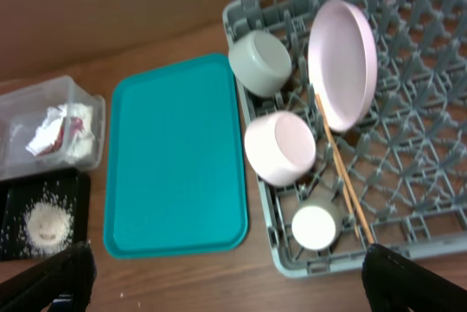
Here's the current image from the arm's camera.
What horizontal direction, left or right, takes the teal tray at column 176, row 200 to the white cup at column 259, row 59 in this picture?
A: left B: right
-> B
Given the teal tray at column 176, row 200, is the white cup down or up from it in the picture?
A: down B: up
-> B
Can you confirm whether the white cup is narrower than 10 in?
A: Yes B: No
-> A
